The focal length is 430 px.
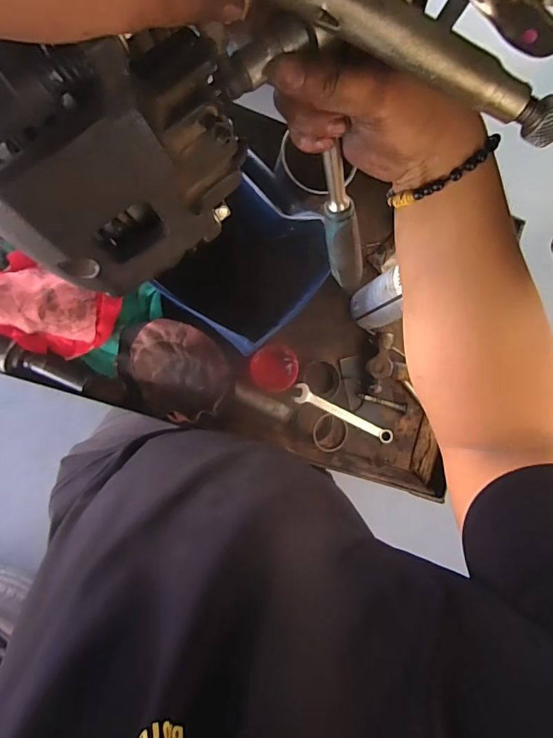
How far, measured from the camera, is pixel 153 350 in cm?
56.1

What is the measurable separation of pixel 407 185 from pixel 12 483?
147.2cm

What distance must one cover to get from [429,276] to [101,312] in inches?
16.04

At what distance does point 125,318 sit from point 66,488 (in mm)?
239

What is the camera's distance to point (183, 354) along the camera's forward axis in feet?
1.870

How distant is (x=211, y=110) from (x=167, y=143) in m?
0.025

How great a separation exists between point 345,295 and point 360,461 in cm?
25.6

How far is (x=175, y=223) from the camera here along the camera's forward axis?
0.232 meters

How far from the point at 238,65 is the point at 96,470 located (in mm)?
486

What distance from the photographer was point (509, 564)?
0.265 m

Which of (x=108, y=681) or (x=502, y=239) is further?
(x=502, y=239)

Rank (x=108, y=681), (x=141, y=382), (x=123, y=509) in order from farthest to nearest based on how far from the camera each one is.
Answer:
(x=141, y=382) → (x=123, y=509) → (x=108, y=681)

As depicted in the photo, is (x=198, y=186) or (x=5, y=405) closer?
(x=198, y=186)

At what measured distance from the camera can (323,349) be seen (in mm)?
652

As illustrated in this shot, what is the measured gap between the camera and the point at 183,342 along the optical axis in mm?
561

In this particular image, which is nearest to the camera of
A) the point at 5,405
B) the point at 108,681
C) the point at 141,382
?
the point at 108,681

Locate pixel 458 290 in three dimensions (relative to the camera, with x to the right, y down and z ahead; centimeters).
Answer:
(12.3, -5.3, 29.0)

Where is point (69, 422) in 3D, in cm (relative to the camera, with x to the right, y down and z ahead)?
(-66.5, 17.1, 137.3)

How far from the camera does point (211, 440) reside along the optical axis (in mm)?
466

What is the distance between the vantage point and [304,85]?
0.224 meters

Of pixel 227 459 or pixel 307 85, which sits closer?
pixel 307 85

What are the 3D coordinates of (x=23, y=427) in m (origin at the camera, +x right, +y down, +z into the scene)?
(-0.797, 0.185, 1.347)

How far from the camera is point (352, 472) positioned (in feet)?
2.137
